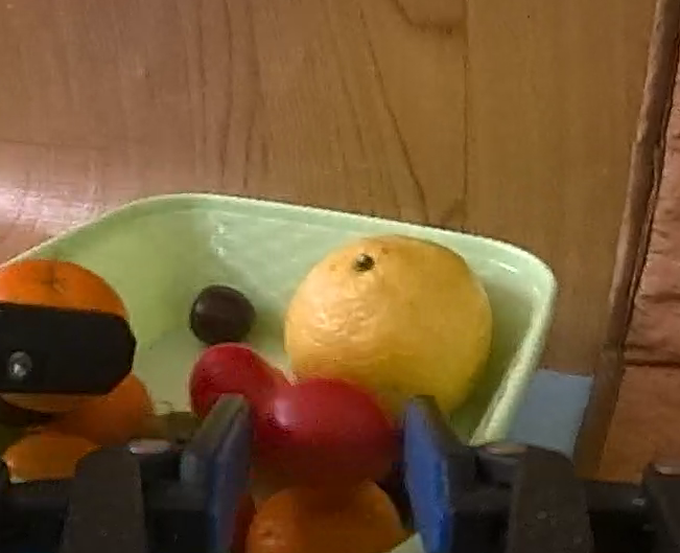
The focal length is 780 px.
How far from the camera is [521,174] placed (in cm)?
29.9

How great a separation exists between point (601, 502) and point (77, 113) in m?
0.332

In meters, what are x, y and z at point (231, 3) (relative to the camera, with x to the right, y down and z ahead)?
(-0.044, -0.111, 0.302)

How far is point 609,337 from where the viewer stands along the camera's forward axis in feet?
0.926

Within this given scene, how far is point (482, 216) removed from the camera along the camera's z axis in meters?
0.314

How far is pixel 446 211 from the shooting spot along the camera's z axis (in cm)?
31.9

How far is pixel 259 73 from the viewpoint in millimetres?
316

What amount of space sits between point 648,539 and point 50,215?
357 millimetres

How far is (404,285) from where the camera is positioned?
0.225 metres

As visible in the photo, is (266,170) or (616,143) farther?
(266,170)

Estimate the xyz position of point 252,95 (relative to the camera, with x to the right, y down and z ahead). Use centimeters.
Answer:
(-3.7, -7.7, 32.4)

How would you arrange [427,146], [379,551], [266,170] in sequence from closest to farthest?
[379,551], [427,146], [266,170]

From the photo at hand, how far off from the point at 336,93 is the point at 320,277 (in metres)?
0.103

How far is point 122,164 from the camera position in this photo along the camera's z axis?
36.4cm

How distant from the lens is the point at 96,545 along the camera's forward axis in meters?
0.072

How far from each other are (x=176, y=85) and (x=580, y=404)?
0.215m

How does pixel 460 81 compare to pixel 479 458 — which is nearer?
pixel 479 458
